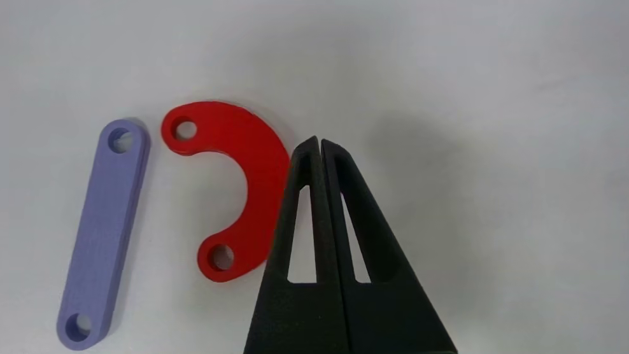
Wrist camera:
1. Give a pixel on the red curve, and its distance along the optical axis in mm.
column 265, row 182, 153mm
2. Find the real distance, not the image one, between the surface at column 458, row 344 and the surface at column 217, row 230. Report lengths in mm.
They're about 99mm apart.
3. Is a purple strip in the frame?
yep
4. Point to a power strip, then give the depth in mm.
I can't tell, because I don't see any power strip.
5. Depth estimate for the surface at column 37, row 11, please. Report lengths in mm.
That's 175mm.
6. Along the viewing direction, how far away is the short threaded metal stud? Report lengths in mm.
I don't see the short threaded metal stud anywhere in the frame.
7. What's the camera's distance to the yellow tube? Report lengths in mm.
This image doesn't seem to have a yellow tube in it.
